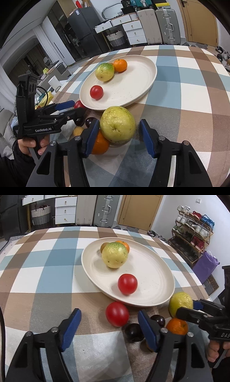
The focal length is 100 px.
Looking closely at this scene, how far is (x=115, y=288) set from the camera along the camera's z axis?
0.159 meters

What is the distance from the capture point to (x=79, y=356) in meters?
0.084

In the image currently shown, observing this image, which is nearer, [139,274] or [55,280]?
[55,280]

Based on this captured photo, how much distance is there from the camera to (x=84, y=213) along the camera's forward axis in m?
1.078

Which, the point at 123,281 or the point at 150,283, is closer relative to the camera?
the point at 123,281

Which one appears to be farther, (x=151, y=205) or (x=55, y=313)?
(x=151, y=205)

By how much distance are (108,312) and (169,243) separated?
5.532 ft

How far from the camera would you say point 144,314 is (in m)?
0.099

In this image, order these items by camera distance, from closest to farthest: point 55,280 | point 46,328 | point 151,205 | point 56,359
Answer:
1. point 56,359
2. point 46,328
3. point 55,280
4. point 151,205

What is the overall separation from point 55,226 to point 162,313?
1.742m

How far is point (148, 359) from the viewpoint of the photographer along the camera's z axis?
0.320 feet

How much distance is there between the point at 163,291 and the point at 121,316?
108 millimetres

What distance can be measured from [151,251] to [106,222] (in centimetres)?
140.9

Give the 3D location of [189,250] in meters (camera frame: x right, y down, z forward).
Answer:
(1.112, -0.537, 1.053)

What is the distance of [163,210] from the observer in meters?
1.364

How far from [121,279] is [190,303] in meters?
0.123

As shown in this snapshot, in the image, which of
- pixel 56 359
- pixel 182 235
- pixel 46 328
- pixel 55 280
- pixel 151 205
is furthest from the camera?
pixel 151 205

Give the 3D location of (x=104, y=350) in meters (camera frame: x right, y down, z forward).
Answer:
(-0.010, 0.072, 0.096)

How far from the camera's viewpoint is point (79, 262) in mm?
173

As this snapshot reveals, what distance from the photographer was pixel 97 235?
10.88 inches

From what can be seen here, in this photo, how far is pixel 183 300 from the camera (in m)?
0.127

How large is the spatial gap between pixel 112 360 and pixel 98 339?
0.101ft

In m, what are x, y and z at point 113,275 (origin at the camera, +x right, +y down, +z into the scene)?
(-0.002, -0.023, 0.176)
